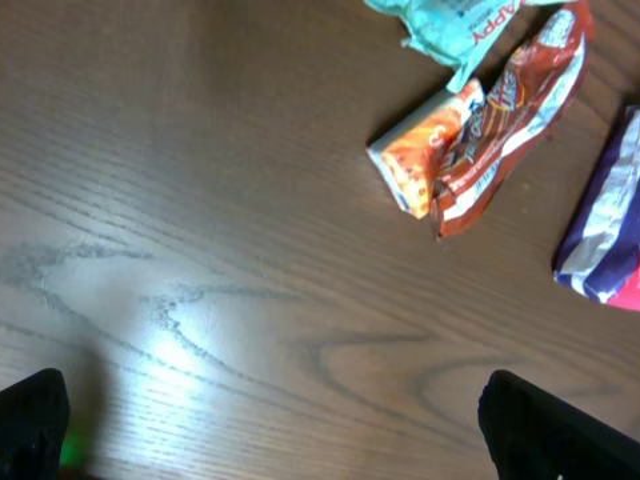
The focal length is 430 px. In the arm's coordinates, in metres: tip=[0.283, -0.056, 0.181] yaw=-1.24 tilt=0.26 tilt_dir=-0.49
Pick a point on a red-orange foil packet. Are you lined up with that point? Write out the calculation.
Red-orange foil packet: pixel (531, 94)
Spot straight below the gripper: (214, 209)
Offset right in the picture ≈ 0.184 m
Offset up in the picture ≈ 0.073 m
Picture right, in the arm's axes = (cos(yaw), sin(yaw)) = (cos(-1.24), sin(-1.24)) = (0.325, -0.946)
Picture up, in the arm's axes = (-sin(yaw), cos(yaw)) = (0.946, 0.325)
Move = offset right · picture right + offset up · picture up = 0.184 · (0.325, -0.946) + 0.073 · (0.946, 0.325) = (0.129, -0.150) m
Goal = tip + move = (0.283, -0.056) + (0.129, -0.150) = (0.412, -0.206) m
Length of the move = √(0.129² + (-0.150)²) = 0.198 m
Lined up (within 0.02 m)? 0.198 ≥ 0.02, so no
